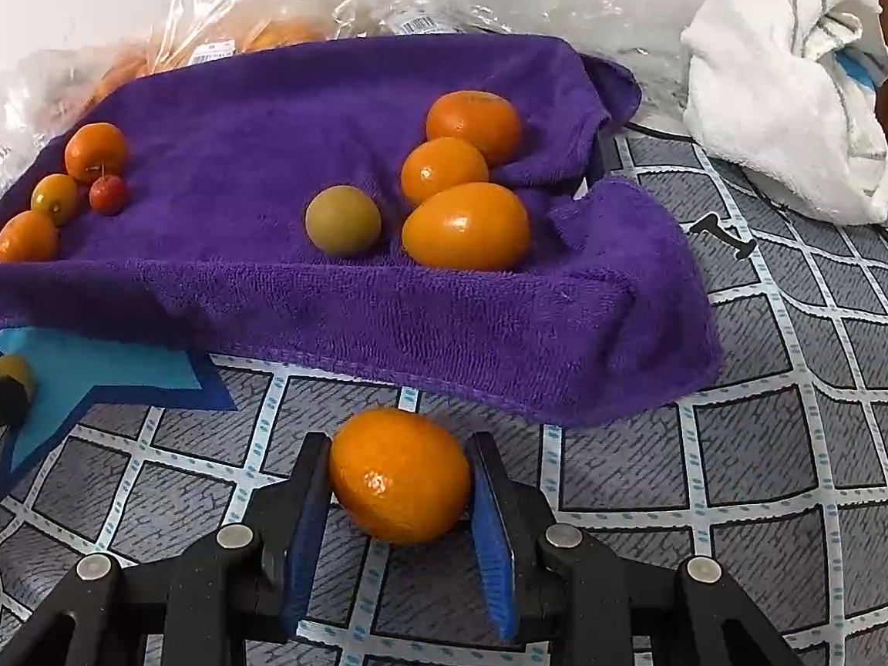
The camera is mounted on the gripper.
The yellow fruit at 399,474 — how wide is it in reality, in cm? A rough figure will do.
It measures about 3 centimetres.
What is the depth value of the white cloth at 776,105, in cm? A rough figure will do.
It's about 15 centimetres away.
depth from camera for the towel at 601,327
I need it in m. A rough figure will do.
It's roughly 0.11 metres from the lens.
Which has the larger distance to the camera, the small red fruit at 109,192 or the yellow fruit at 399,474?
The small red fruit.
